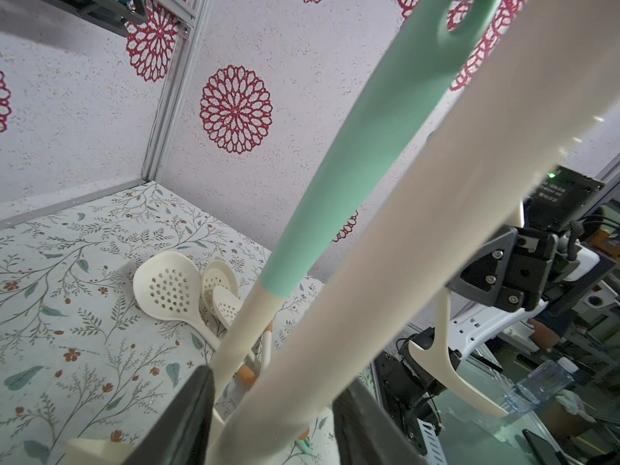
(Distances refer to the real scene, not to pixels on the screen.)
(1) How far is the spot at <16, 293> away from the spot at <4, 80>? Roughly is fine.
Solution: 28 cm.
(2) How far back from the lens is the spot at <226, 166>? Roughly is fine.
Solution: 73 cm.
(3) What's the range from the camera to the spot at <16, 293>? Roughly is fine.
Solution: 30 cm.
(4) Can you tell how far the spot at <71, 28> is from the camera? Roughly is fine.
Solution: 36 cm.
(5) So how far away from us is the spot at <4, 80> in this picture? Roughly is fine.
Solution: 31 cm.
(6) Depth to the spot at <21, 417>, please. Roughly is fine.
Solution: 23 cm.
